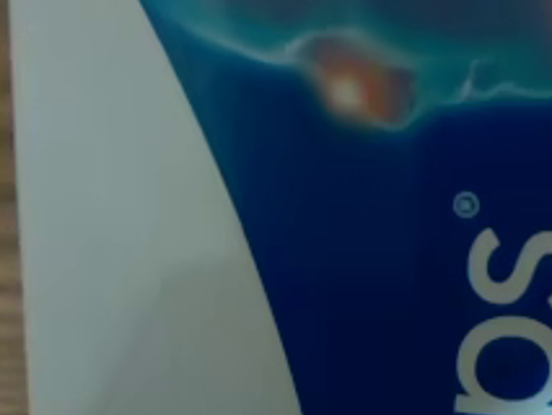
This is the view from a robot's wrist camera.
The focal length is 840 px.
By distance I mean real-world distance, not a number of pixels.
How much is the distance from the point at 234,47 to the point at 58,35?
0.012 m
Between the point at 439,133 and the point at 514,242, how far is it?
0.009 m
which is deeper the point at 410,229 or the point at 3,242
the point at 3,242
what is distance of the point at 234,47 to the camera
0.057 m
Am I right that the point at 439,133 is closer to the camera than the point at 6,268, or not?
yep
